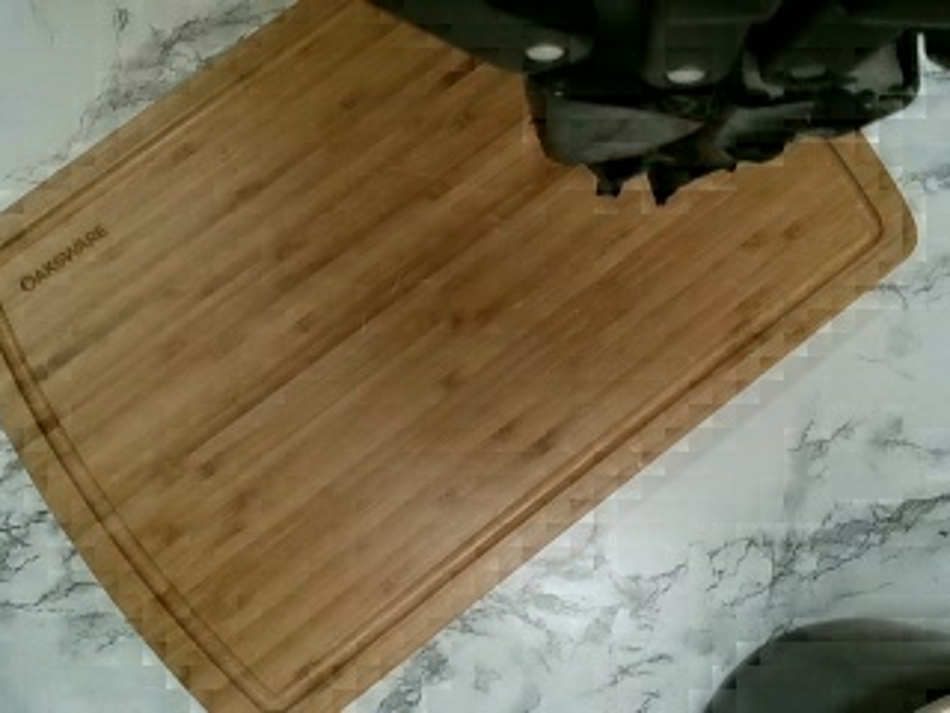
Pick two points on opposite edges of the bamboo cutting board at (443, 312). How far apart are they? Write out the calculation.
Actual size ≈ 29.4 cm
Edges: (237, 47), (593, 504)
Size in pixels = √((593 − 237)² + (504 − 47)²) = 579 px
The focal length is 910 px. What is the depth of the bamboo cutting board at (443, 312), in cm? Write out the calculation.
Depth = focal length × actual size ÷ size in pixels = 910 × 29.4 ÷ 579 = 46.2 cm
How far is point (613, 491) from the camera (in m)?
0.435
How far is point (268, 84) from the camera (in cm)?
47.1
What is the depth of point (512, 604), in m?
0.433
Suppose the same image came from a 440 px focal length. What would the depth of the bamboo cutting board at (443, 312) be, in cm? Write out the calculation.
Depth = focal length × actual size ÷ size in pixels = 440 × 29.4 ÷ 579 = 22.3 cm
